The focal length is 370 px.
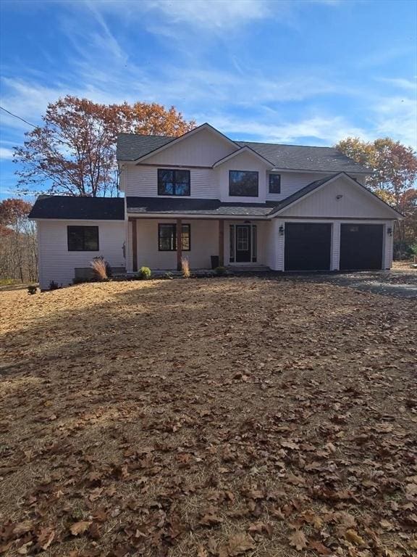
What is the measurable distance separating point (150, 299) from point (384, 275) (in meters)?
11.5

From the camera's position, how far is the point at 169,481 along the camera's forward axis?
8.91 ft

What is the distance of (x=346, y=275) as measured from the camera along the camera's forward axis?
54.1ft

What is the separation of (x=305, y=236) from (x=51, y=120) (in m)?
21.8

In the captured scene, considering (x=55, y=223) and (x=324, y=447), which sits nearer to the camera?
(x=324, y=447)

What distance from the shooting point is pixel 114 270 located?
61.3 feet

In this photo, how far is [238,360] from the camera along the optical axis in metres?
5.31

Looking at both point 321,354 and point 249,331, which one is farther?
point 249,331

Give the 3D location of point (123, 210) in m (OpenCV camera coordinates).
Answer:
(-4.69, -3.74, 20.41)

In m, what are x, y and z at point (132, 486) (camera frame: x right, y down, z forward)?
(-0.55, 1.50, 2.68)

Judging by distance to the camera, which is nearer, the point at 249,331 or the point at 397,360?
the point at 397,360

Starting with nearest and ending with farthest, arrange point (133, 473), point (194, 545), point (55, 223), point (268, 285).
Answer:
point (194, 545)
point (133, 473)
point (268, 285)
point (55, 223)

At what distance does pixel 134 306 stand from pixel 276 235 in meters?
10.6

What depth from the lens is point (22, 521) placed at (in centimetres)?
237

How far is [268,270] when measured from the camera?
18953 millimetres

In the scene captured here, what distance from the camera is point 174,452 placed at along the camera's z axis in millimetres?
3096

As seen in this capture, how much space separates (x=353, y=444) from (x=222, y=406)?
1323 mm

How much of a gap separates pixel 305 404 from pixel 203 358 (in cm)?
190

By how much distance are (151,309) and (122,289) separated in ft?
13.6

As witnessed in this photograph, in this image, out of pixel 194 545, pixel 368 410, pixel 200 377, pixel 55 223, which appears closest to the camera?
pixel 194 545

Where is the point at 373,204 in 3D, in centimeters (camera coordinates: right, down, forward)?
(846, -377, 1898)

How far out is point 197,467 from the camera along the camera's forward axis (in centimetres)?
289

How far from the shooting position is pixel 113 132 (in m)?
29.8
